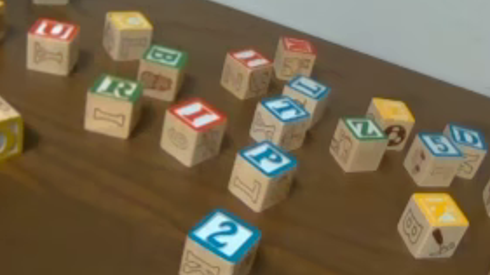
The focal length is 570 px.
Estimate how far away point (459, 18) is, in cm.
58.3
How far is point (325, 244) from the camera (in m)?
0.356
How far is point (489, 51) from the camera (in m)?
0.593
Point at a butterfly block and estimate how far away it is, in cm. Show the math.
Position in the image: (196, 124)
Opposite edges: (182, 162), (203, 101)
Span in the image = sqrt((203 - 182)^2 + (162 - 101)^2) = 65 px
Physical span ≈ 4.3 cm
Distance = focal length * physical span / span in the image = 570 * 4.3 / 65 = 37.7 cm
